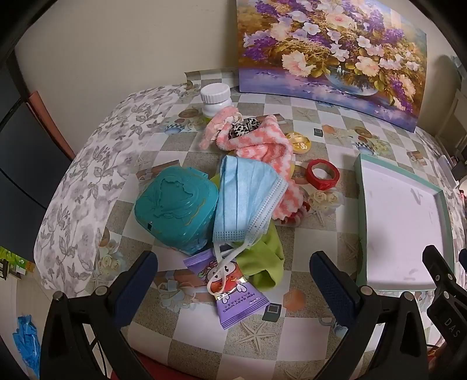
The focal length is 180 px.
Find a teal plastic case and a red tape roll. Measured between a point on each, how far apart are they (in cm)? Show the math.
Teal plastic case: at (175, 207), depth ≈ 17.0 cm
Red tape roll: at (320, 184), depth ≈ 25.4 cm
Gap across the image ≈ 19.5 cm
Depth gap = 25.4 - 17.0 = 8.4 cm
Distance = √(gap across the image² + depth gap²) = √(19.5² + 8.4²) = 21.2 cm
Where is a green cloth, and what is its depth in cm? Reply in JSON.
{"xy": [261, 262], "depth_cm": 19.3}
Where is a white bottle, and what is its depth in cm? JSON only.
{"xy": [214, 94], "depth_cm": 24.9}
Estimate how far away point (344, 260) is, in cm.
20.6
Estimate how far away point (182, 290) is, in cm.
20.9
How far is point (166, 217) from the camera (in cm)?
16.7
